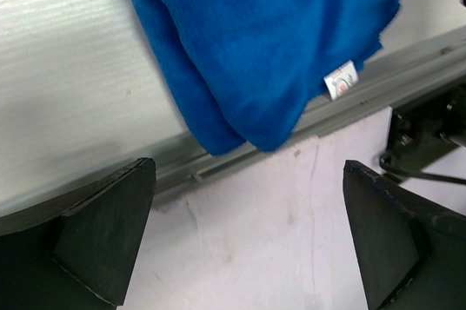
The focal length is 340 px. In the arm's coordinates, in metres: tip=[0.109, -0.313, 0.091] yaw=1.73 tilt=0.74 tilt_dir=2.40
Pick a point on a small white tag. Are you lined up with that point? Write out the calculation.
Small white tag: pixel (340, 79)
Spot straight below the gripper: (187, 118)
Offset right in the image ~ 0.101 m
Offset up in the image ~ 0.010 m
Image right, in the arm's axes = (cos(yaw), sin(yaw)) = (cos(1.73), sin(1.73)) = (-0.159, 0.987)
Image up, in the arm's axes = (-sin(yaw), cos(yaw)) = (-0.987, -0.159)
Move = offset right * image right + offset up * image up = 0.101 * (-0.159, 0.987) + 0.010 * (-0.987, -0.159) = (-0.026, 0.098) m
Goal = tip + move = (0.109, -0.313) + (-0.026, 0.098) = (0.083, -0.215) m
Length of the move = sqrt((-0.026)**2 + 0.098**2) = 0.101 m
Lined up (within 0.02 m)? 0.101 >= 0.02, so no
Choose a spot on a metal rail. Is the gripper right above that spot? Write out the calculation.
Metal rail: pixel (406, 72)
Spot straight below the gripper: (187, 118)
Offset right in the image ~ 0.225 m
Offset up in the image ~ -0.013 m, after correcting for the viewing angle (in raw pixels, the point is above the landing spot)
Image right, in the arm's axes = (cos(yaw), sin(yaw)) = (cos(1.73), sin(1.73)) = (-0.159, 0.987)
Image up, in the arm's axes = (-sin(yaw), cos(yaw)) = (-0.987, -0.159)
Move = offset right * image right + offset up * image up = 0.225 * (-0.159, 0.987) + (-0.013) * (-0.987, -0.159) = (-0.023, 0.224) m
Goal = tip + move = (0.109, -0.313) + (-0.023, 0.224) = (0.086, -0.089) m
Length of the move = sqrt((-0.023)**2 + 0.224**2) = 0.225 m
Lined up (within 0.02 m)? 0.225 >= 0.02, so no
